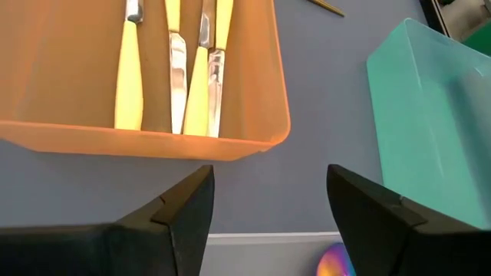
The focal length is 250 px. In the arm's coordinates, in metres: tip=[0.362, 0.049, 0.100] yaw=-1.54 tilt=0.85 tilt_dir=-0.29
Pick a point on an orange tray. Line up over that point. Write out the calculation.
Orange tray: pixel (153, 138)
Spot straight below the gripper: (213, 214)
Error right in the picture ≈ -0.052 m
Error up in the picture ≈ 0.032 m
Picture right, in the arm's axes = (cos(yaw), sin(yaw)) = (cos(-1.54), sin(-1.54)) = (0.031, -1.000)
Picture up, in the arm's axes = (-sin(yaw), cos(yaw)) = (1.000, 0.031)
Move = error right × picture right + error up × picture up = -0.052 × (0.031, -1.000) + 0.032 × (1.000, 0.031) = (0.030, 0.053) m
New position = tip + move = (0.362, 0.049) + (0.030, 0.053) = (0.392, 0.102) m
Length of the move = √(0.030² + 0.053²) = 0.061 m
Lined up before the move (within 0.02 m)? 0.061 ≥ 0.02, so no
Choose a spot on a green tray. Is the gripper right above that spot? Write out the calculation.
Green tray: pixel (437, 115)
Spot straight below the gripper: (213, 214)
Error right in the picture ≈ 0.328 m
Error up in the picture ≈ 0.158 m
Picture right, in the arm's axes = (cos(yaw), sin(yaw)) = (cos(-1.54), sin(-1.54)) = (0.031, -1.000)
Picture up, in the arm's axes = (-sin(yaw), cos(yaw)) = (1.000, 0.031)
Move = error right × picture right + error up × picture up = 0.328 × (0.031, -1.000) + 0.158 × (1.000, 0.031) = (0.168, -0.323) m
New position = tip + move = (0.362, 0.049) + (0.168, -0.323) = (0.530, -0.274) m
Length of the move = √(0.168² + (-0.323)²) = 0.364 m
Lined up (within 0.02 m)? 0.364 ≥ 0.02, so no
